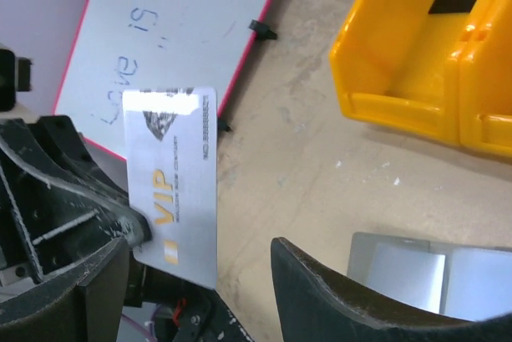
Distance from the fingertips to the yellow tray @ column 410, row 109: 9.3 inches.
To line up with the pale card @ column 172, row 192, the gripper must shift left.
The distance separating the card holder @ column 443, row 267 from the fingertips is 8.7 inches.
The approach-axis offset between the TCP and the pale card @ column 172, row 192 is 1.0 inches.
